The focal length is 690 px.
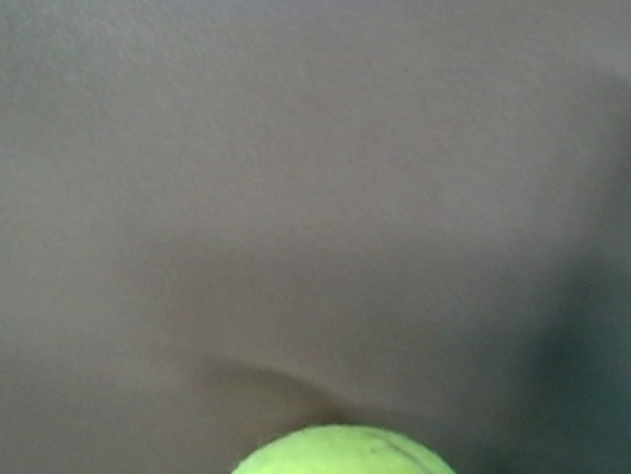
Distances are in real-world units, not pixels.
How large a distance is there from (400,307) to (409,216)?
0.91 inches

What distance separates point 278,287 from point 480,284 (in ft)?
0.169

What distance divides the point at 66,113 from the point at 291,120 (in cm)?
4.9

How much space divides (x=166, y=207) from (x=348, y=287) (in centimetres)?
4.7

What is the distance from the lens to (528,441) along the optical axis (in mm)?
182

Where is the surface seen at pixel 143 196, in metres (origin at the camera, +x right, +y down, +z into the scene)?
(-0.039, -0.009, 0.166)

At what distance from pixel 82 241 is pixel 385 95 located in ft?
0.257

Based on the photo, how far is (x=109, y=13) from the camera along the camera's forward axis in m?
0.160

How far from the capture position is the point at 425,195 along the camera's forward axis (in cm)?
17.1

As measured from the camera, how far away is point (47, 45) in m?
0.160

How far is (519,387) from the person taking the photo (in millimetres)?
180

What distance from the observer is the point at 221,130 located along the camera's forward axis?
165 mm

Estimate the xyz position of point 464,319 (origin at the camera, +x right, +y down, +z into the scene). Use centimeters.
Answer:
(3.9, 2.2, 17.6)

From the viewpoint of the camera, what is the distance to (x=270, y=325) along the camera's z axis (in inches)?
6.76

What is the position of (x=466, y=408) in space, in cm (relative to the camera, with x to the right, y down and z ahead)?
(4.0, 4.6, 17.9)

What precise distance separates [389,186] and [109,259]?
6.8cm

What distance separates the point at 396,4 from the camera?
0.165 m

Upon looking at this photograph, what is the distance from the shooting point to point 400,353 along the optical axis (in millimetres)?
176
